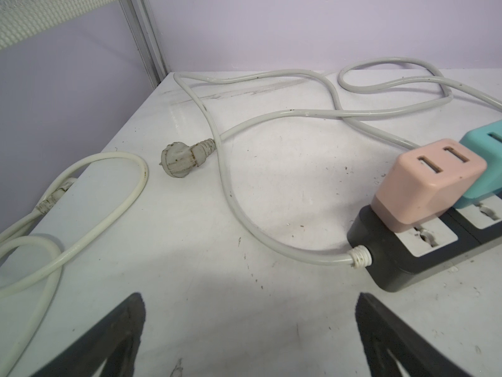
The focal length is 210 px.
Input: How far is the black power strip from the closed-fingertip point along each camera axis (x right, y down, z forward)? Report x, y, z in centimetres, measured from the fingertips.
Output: (8.8, -0.4, 3.3)
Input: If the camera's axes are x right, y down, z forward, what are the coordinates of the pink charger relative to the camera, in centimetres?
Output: (9.7, -0.7, 11.2)
